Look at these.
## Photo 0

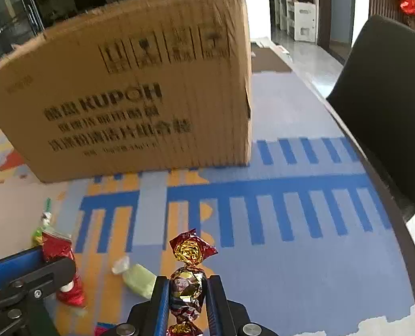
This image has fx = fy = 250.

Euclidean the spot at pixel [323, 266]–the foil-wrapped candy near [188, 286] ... 11 centimeters
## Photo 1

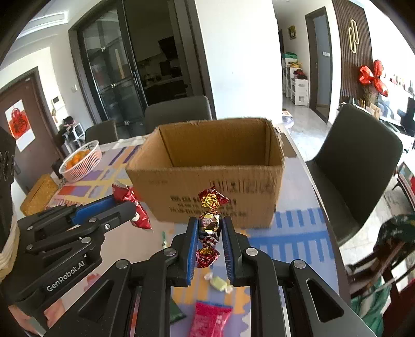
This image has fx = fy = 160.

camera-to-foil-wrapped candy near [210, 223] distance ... 11 centimeters
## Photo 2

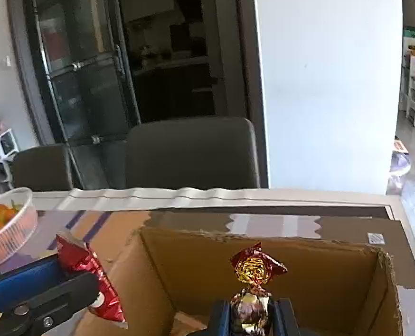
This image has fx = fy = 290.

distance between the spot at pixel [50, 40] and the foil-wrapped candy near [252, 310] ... 206 centimeters
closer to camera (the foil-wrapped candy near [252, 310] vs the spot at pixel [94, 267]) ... The foil-wrapped candy near [252, 310]
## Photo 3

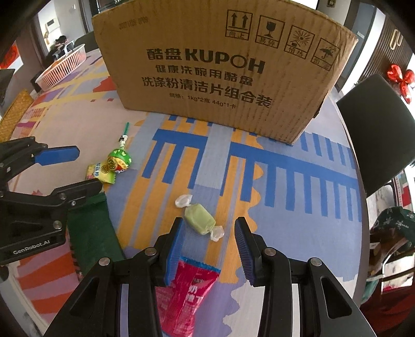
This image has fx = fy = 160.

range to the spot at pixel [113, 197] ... 14 centimeters
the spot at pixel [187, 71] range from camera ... 12 centimeters
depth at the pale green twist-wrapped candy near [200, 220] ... 13 centimeters
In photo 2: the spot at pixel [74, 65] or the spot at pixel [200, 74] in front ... The spot at pixel [74, 65]
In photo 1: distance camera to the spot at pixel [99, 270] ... 24 centimeters
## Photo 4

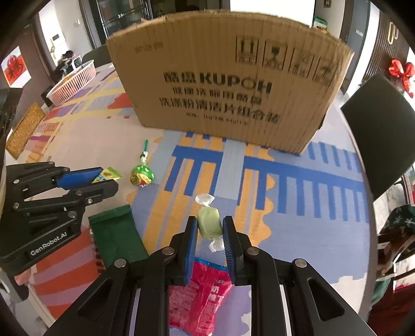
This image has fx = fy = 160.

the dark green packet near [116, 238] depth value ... 13 centimeters
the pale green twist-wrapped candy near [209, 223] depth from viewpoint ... 12 centimeters
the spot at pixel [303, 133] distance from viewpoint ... 15 centimeters
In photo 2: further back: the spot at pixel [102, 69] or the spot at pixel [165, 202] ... The spot at pixel [102, 69]
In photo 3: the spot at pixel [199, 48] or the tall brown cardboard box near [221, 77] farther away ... The tall brown cardboard box near [221, 77]
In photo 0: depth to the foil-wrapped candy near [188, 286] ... 10 centimeters
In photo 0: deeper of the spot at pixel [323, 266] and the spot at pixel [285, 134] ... The spot at pixel [285, 134]
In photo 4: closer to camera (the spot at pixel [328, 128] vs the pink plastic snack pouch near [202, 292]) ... The pink plastic snack pouch near [202, 292]
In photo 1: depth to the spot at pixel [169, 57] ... 276 centimeters
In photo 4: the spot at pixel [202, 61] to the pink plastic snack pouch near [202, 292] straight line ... 19 centimeters
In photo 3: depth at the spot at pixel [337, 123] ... 20 centimeters
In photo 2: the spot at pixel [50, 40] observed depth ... 160 centimeters
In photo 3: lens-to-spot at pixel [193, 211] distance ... 13 centimeters
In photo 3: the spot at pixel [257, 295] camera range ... 11 centimeters
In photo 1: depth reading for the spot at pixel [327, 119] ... 214 centimeters
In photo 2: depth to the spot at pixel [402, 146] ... 178 centimeters
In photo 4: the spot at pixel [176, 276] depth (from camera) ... 6 centimeters
